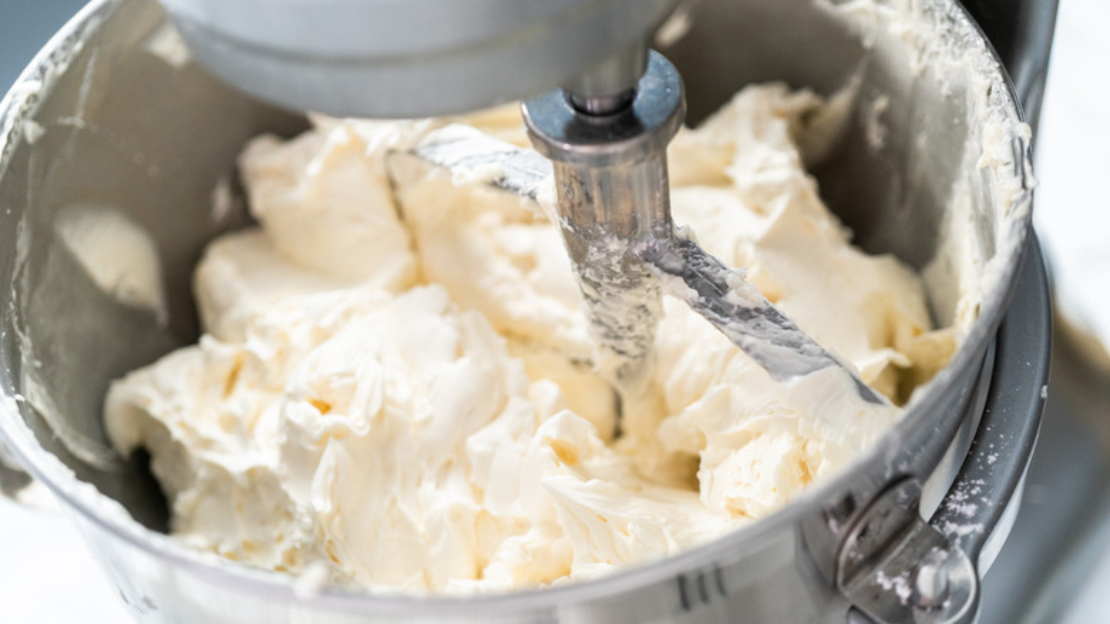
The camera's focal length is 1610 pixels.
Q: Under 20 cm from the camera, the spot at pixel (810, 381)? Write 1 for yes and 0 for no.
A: 0
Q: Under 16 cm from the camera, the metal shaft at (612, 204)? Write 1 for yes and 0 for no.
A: 0
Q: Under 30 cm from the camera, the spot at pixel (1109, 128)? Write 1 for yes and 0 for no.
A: 0
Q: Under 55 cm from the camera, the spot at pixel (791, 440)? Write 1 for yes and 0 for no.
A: 1
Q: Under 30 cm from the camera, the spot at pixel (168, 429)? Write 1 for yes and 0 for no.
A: 0
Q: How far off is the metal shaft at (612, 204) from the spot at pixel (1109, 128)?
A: 7.0 in
